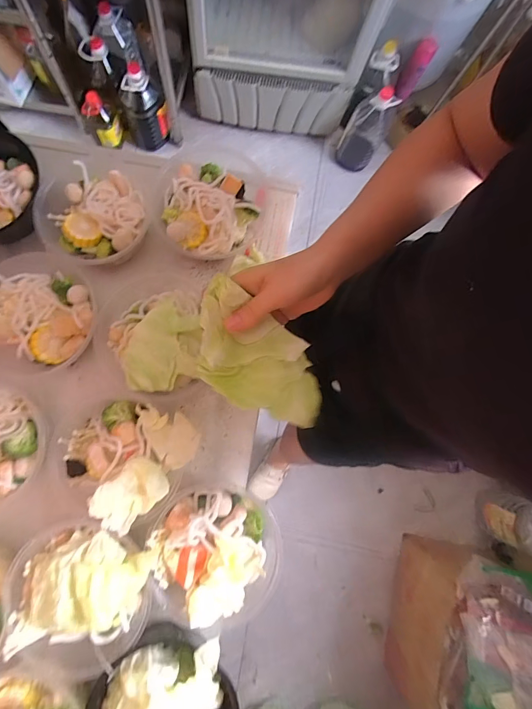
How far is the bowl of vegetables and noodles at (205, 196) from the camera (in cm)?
52.8
